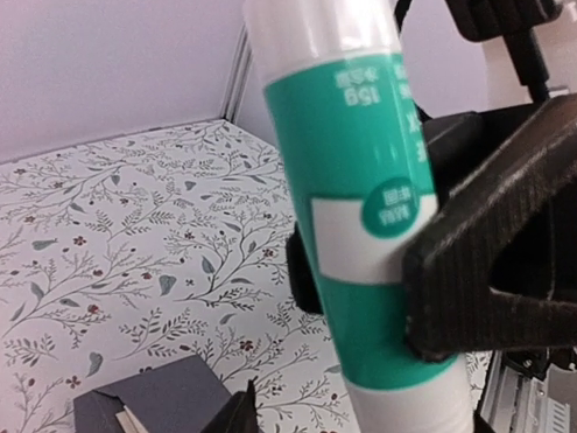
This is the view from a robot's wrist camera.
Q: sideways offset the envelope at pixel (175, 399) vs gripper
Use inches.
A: 5.6 in left or so.
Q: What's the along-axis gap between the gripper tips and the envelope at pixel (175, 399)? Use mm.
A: 124 mm more.
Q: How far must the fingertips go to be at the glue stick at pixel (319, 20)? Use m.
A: Distance is 0.089 m.
